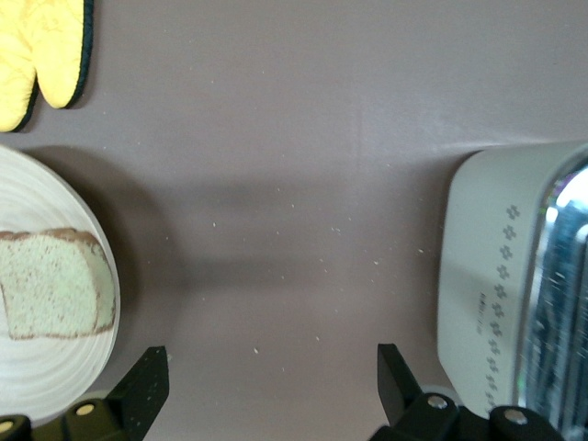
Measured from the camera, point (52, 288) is 38.2 cm away.
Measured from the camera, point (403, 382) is 11.6 cm away.
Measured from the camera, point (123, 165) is 39.3 cm away.
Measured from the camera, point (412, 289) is 38.5 cm away.
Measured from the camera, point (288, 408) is 42.0 cm away.
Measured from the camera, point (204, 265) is 40.2 cm away.
